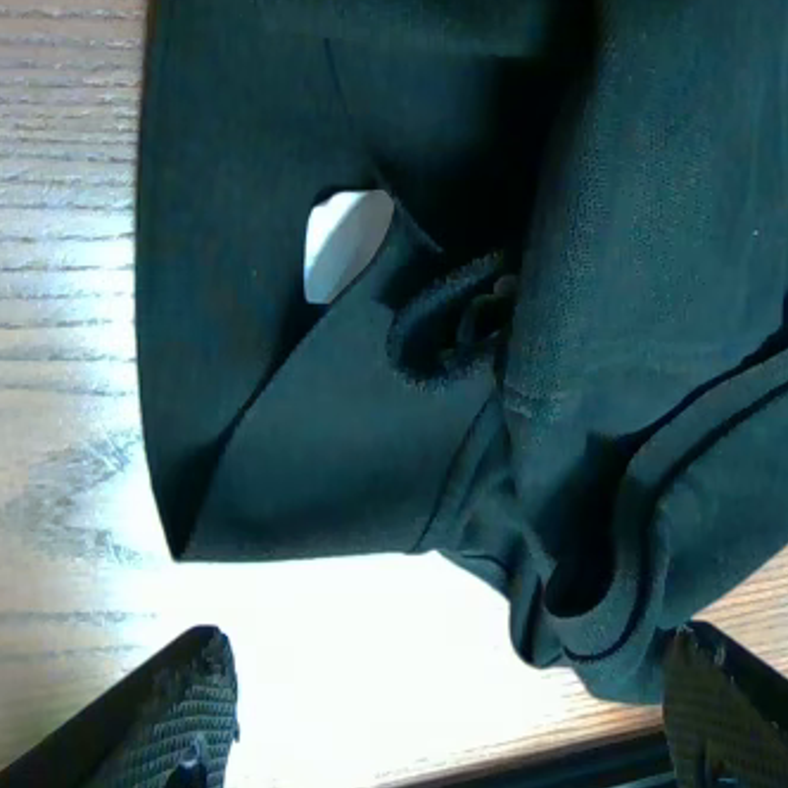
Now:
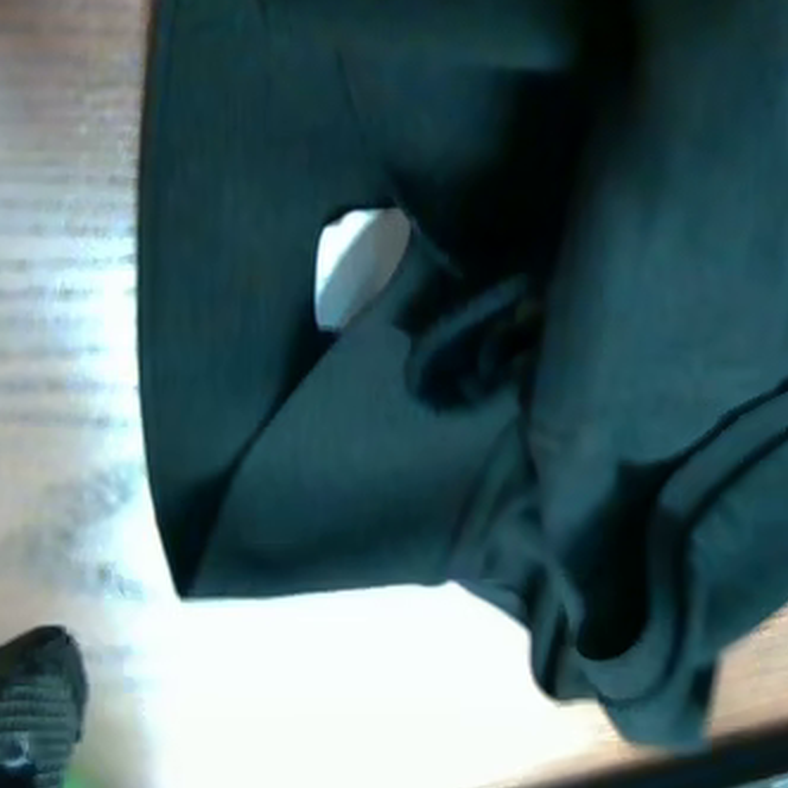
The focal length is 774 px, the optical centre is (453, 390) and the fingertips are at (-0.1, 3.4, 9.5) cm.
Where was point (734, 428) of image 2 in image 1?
[700, 402]
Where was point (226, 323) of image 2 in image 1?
[219, 298]
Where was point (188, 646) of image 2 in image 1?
[182, 608]
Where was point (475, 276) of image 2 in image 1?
[454, 252]
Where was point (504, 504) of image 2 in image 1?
[483, 475]
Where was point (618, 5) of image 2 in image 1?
[589, 0]
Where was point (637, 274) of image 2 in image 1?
[603, 246]
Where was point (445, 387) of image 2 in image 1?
[425, 359]
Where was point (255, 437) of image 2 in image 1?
[247, 407]
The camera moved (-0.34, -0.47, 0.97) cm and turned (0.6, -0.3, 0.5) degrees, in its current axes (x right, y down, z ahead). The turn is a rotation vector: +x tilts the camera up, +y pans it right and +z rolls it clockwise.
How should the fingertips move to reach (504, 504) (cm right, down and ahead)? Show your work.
In image 1: (483, 475)
Lens distortion: small
Corrected for the turn = (483, 475) rotated by (-0.6, 0.3, -0.5) degrees = (488, 483)
Disparity in y = 483 - 504 = -21 px
Pixels from centre = 483 - 390 = 93 px
Depth = (focal length * move down - pixels from centre * move ahead) / disparity = (774 * (-0.47) - 93 * 0.97) / (-21) = (-363.78 - 90.21) / (-21) = -453.99 / (-21) = 21.6 cm
Right of the camera = (x - centre x) * depth / focal length = (504 - 453) * 21.6 / 774 = 1.4 cm
Down from the camera = (y - centre y) * depth / focal length = (504 - 390) * 21.6 / 774 = 3.2 cm
From the fingertips = (right, down, depth) - fingertips = (1.4, 3.2, 21.6) - (-0.1, 3.4, 9.5) = (1.5, -0.2, 12.1) cm
Between the fingers? no
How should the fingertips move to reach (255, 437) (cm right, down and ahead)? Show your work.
In image 1: (247, 407)
Lens distortion: small
Corrected for the turn = (247, 407) rotated by (-0.6, 0.3, -0.5) degrees = (251, 417)
Disparity in y = 417 - 437 = -20 px
Pixels from centre = 417 - 390 = 27 px
Depth = (focal length * move down - pixels from centre * move ahead) / disparity = (774 * (-0.47) - 27 * 0.97) / (-20) = (-363.78 - 26.19) / (-20) = -389.97 / (-20) = 19.5 cm
Right of the camera = (x - centre x) * depth / focal length = (255 - 453) * 19.5 / 774 = -5.0 cm
Down from the camera = (y - centre y) * depth / focal length = (437 - 390) * 19.5 / 774 = 1.2 cm
From the fingertips = (right, down, depth) - fingertips = (-5.0, 1.2, 19.5) - (-0.1, 3.4, 9.5) = (-4.9, -2.2, 10.0) cm
Between the fingers? no
